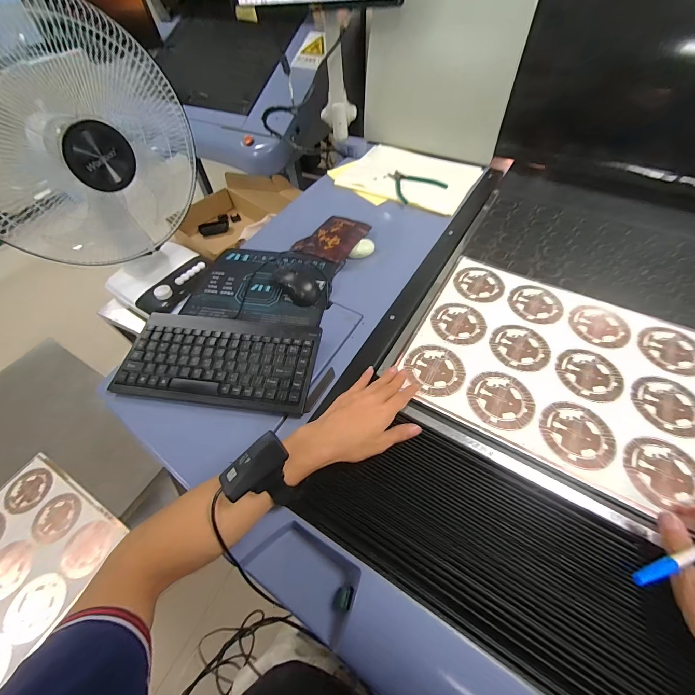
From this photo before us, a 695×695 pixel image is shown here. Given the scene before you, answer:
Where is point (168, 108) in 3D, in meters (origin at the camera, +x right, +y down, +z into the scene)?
(-0.417, -0.556, 0.732)

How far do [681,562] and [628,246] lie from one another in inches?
22.84

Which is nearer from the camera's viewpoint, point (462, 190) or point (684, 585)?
point (684, 585)

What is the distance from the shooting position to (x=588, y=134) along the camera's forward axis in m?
1.147

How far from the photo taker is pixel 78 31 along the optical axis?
57.0 cm

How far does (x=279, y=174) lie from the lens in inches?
55.98

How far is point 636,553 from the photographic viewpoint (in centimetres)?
32.2

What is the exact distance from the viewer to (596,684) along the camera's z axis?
0.968 ft

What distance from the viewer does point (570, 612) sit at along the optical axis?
1.058 ft

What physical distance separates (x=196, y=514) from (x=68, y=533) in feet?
1.661

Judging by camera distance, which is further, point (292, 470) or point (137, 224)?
point (137, 224)

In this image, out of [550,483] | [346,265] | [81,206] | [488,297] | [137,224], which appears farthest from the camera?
[137,224]

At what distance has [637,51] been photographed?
1005 millimetres

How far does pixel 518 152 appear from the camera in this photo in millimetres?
1250

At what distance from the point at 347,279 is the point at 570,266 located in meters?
0.436

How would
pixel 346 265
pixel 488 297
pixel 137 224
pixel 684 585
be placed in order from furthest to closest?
pixel 137 224
pixel 346 265
pixel 488 297
pixel 684 585

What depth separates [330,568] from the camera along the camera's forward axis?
37.0 centimetres

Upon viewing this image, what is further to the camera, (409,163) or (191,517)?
(409,163)

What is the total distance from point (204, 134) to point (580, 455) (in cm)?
178.9

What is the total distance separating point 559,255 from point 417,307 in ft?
1.083

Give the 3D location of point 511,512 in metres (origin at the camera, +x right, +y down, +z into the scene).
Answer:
(0.197, 0.197, 0.377)

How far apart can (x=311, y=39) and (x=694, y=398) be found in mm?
1789

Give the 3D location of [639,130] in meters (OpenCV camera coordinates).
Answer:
(1.023, -0.760, 1.099)
